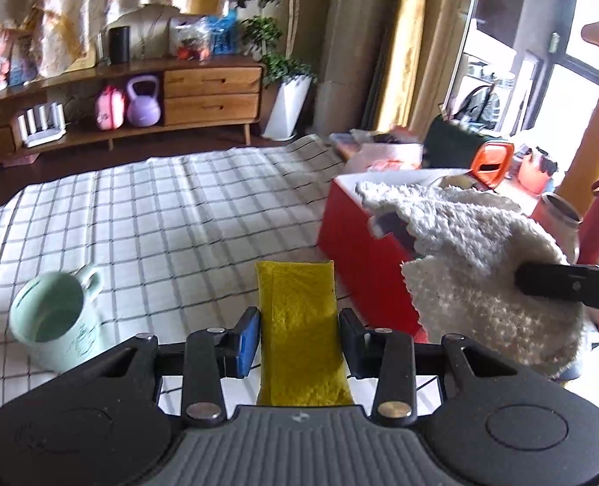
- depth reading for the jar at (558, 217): 381 mm.
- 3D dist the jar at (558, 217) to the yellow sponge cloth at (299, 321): 468 mm.
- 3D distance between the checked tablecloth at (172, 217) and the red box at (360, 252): 272 mm.
